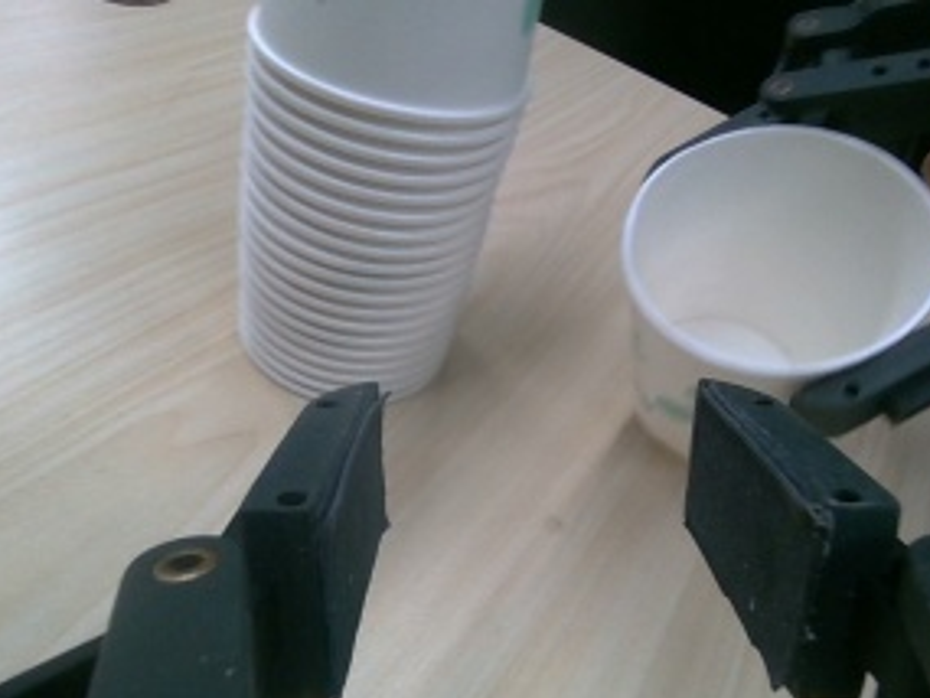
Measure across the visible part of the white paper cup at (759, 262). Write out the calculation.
Actual size ≈ 7.5 cm
Edges: (633, 329), (919, 179)
Apparent size = √((919 − 633)² + (329 − 179)²) = 323 px
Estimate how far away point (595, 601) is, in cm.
20.3
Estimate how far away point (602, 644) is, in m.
0.19
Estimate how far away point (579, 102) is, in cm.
44.7
